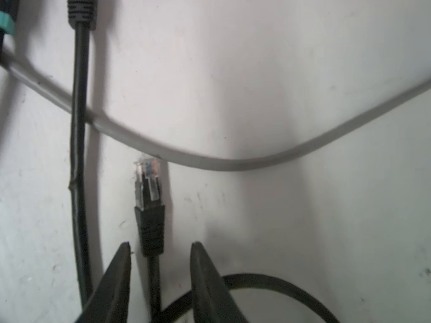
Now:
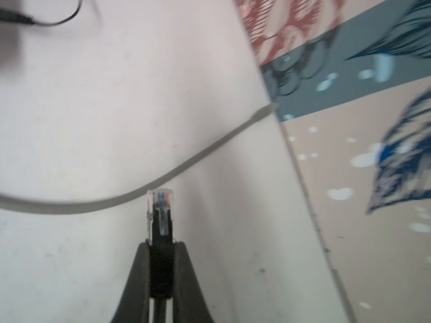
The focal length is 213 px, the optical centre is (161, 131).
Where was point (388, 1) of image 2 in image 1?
out of view
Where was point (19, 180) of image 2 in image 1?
[158, 105]
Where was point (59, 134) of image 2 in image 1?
[200, 53]
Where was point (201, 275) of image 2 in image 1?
[351, 259]
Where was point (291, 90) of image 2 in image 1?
out of view
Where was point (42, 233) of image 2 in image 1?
[181, 173]
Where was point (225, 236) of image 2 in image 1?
[385, 217]
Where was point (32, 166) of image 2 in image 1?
[172, 90]
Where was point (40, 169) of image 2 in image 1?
[180, 95]
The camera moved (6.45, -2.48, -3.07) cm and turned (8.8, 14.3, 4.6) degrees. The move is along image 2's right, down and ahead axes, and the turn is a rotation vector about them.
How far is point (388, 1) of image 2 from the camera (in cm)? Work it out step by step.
Match in image 1: out of view, so can't triangulate
Depth by eye ≈ 22.1 cm
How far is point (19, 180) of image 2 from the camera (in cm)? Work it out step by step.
Match in image 1: (158, 105)
Lens distortion: small
Without the rotation = (158, 105) rotated by (-8.8, -14.3, -4.6) degrees = (103, 140)
Parallax in x = 103 - 19 = 84 px
Pixels from centre = 103 - 161 = -58 px
Depth = (focal length * move right - pixels from centre * move ahead) / parallax = (213 * 6.45 - (-58) * (-3.07)) / 84 = (1373.85 - 178.06) / 84 = 1195.79 / 84 = 14.2 cm
